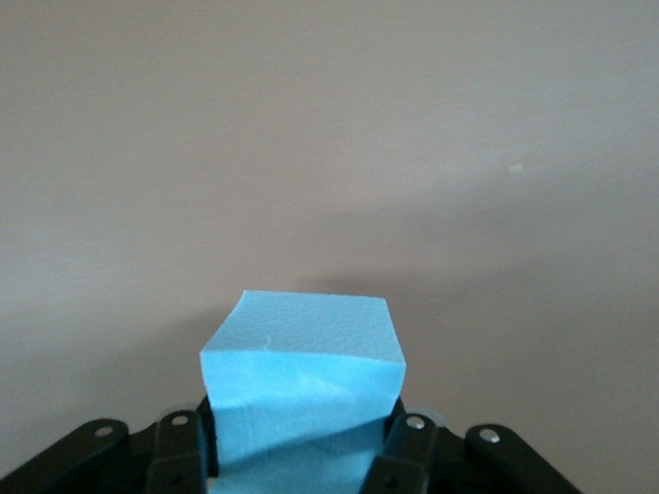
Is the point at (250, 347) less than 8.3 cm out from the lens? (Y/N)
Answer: N
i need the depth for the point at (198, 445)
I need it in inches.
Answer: 4 in
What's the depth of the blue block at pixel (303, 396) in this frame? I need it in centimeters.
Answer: 11 cm
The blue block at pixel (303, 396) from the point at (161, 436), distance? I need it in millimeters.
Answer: 40 mm
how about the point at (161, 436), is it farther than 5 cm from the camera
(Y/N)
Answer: Y
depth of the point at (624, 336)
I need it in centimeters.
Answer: 27 cm
